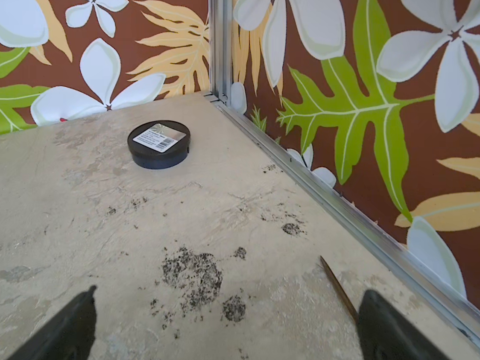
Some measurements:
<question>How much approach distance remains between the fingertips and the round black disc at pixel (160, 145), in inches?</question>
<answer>About 10.5 in</answer>
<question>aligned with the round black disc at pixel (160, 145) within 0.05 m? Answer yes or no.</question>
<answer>No</answer>
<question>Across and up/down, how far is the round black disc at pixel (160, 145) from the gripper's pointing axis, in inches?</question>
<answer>Left: 3.4 in, down: 3.2 in</answer>
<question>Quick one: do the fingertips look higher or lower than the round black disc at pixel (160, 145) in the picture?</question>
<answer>Lower</answer>
